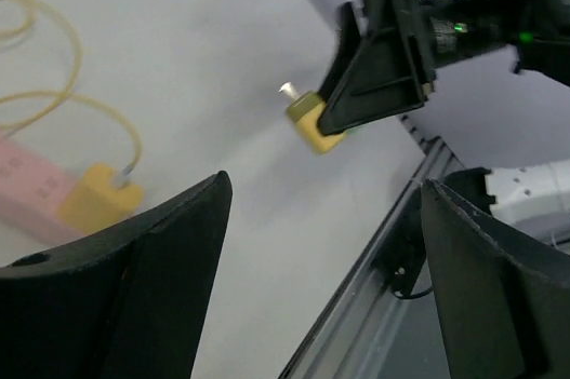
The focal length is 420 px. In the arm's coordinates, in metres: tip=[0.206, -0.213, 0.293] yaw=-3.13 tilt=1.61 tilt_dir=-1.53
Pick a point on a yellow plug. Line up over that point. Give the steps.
Yellow plug: at (98, 202)
Where the gripper would land: (87, 352)
Offset right in the image ≈ -0.043 m, after correcting for the viewing angle (in raw pixels, the point is right of the landing spot)
Offset up in the image ≈ 0.076 m
Image right, in the arm's axes = (cos(yaw), sin(yaw)) = (cos(-3.13), sin(-3.13)) = (-1.000, -0.012)
Image up, in the arm's axes = (-sin(yaw), cos(yaw)) = (0.012, -1.000)
Move = offset right · image right + offset up · image up = -0.043 · (-1.000, -0.012) + 0.076 · (0.012, -1.000) = (0.044, -0.075) m
Target = tip + move = (0.206, -0.213) + (0.044, -0.075) = (0.250, -0.288) m
Distance to move = √(0.044² + (-0.075)²) = 0.087 m
Already lined up (within 0.02 m)? 0.087 ≥ 0.02, so no
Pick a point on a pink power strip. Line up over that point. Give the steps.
Pink power strip: at (34, 187)
Where the gripper would land: (87, 352)
Offset right in the image ≈ -0.084 m
Offset up in the image ≈ 0.090 m
Image right, in the arm's axes = (cos(yaw), sin(yaw)) = (cos(-3.13), sin(-3.13)) = (-1.000, -0.012)
Image up, in the arm's axes = (-sin(yaw), cos(yaw)) = (0.012, -1.000)
Move = offset right · image right + offset up · image up = -0.084 · (-1.000, -0.012) + 0.090 · (0.012, -1.000) = (0.085, -0.089) m
Target = tip + move = (0.206, -0.213) + (0.085, -0.089) = (0.291, -0.302) m
Distance to move = √(0.085² + (-0.089)²) = 0.123 m
Already lined up (within 0.02 m)? 0.123 ≥ 0.02, so no
